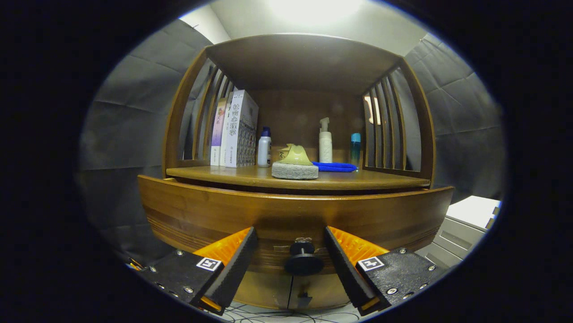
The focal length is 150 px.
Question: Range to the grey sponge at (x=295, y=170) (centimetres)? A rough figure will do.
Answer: 21cm

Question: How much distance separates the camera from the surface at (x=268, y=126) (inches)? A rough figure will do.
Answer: 22in

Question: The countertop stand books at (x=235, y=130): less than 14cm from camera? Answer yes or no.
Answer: no

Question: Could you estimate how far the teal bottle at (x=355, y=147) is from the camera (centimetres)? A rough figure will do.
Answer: 45cm

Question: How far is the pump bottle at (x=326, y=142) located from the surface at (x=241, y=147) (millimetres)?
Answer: 264mm

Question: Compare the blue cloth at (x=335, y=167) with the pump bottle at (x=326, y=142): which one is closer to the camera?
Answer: the blue cloth

